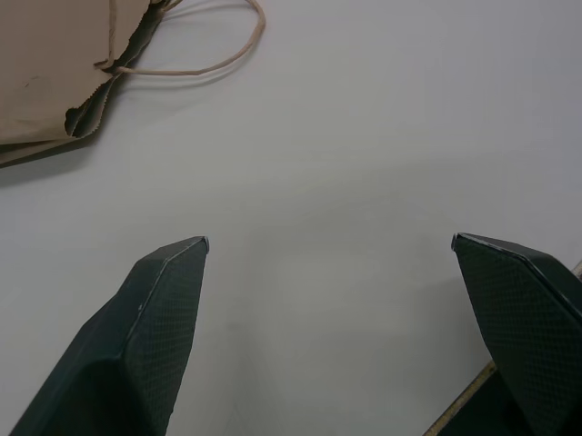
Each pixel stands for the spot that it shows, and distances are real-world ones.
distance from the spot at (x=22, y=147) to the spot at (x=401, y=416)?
Roughly 22.1 centimeters
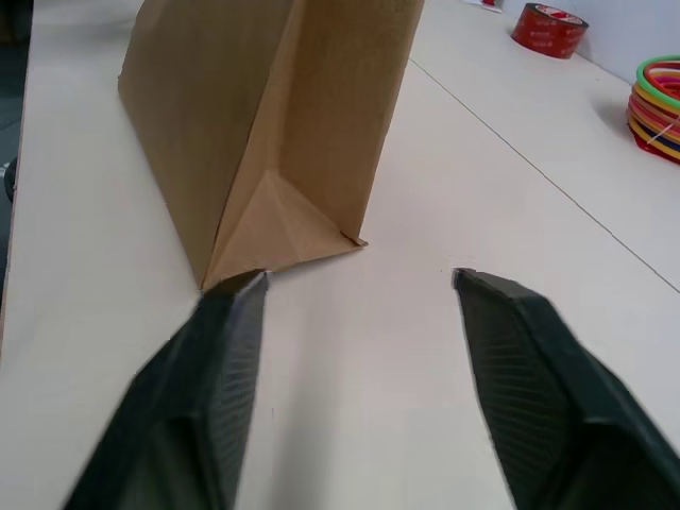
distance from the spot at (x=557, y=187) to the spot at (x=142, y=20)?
Roughly 34.7 centimeters
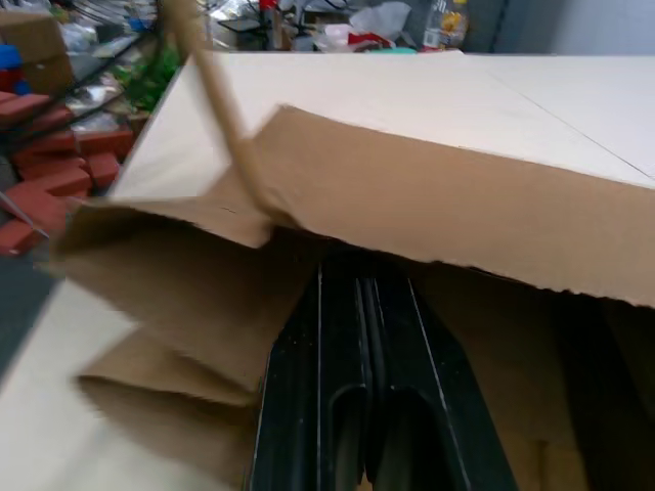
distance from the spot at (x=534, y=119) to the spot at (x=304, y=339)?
Roughly 45.1 centimeters
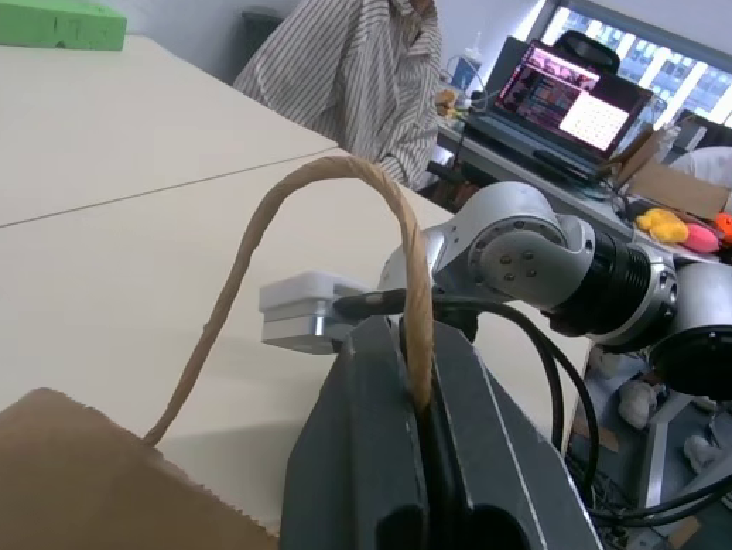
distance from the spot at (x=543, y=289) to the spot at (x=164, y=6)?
Roughly 81.5 centimeters
